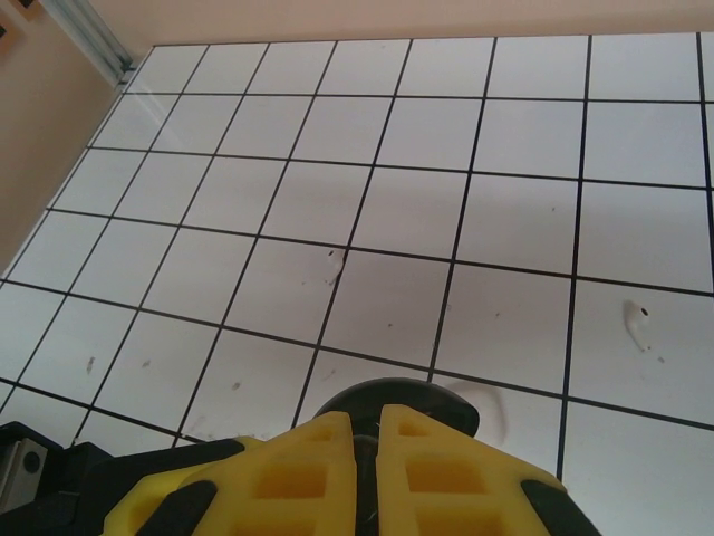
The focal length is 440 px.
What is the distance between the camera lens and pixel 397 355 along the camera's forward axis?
36.6cm

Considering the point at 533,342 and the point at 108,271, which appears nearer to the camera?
the point at 533,342

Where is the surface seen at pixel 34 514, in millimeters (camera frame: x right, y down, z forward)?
(-78, 58, 105)

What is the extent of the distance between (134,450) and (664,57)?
630 millimetres

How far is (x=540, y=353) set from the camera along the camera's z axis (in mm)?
341

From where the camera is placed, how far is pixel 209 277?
44.5cm

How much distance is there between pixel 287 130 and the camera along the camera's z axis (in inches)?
20.31

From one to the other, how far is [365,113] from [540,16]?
0.22 meters

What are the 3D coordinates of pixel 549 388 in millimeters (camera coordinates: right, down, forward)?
(145, 86, 329)

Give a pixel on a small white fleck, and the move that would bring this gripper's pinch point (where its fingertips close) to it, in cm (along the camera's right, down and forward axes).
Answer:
[639, 319], offset (21.6, 0.2, 24.3)

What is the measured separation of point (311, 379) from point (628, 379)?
0.24 metres

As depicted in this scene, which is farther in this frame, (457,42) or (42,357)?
(457,42)

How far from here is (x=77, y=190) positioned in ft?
1.81

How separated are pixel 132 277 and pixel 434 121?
1.194ft

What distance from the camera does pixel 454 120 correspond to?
1.531 ft

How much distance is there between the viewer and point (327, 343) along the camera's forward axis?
38.4cm

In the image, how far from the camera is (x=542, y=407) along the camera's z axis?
0.32 metres

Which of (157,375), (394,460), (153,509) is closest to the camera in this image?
(394,460)
